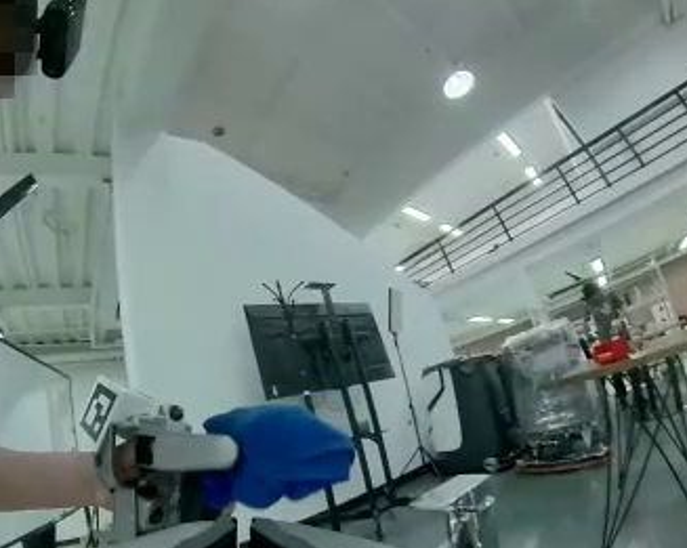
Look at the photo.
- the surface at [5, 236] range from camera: 159.7 cm
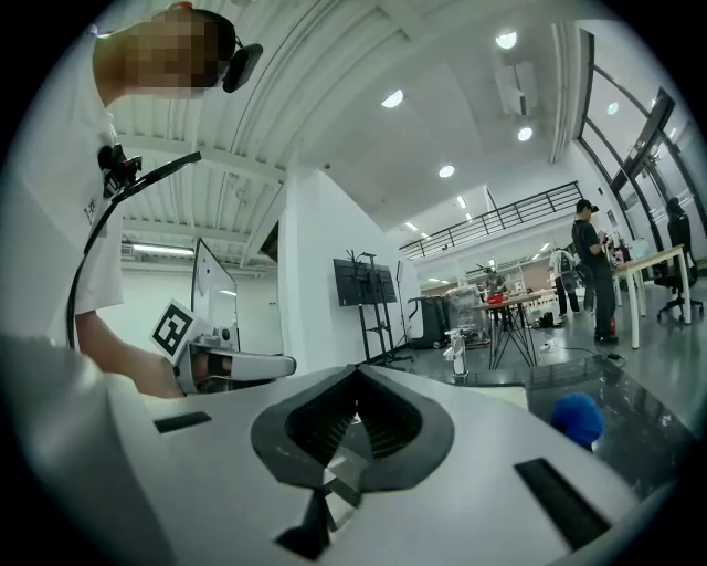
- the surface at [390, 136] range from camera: 377.6 cm
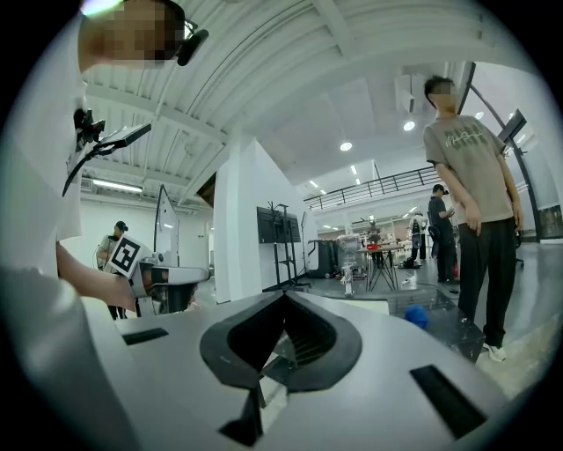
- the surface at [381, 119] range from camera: 378.1 cm
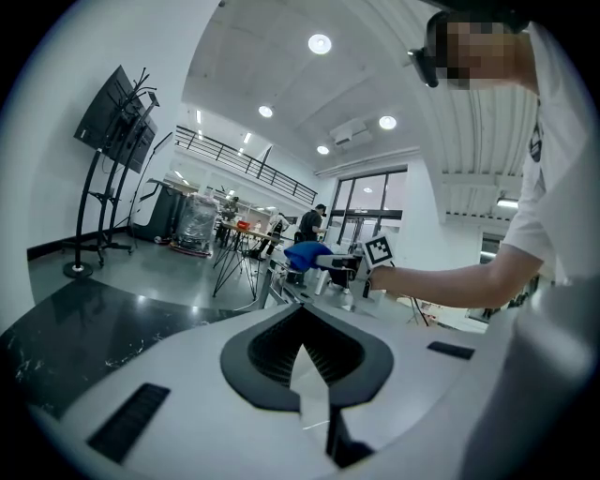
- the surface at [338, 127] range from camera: 437.1 cm
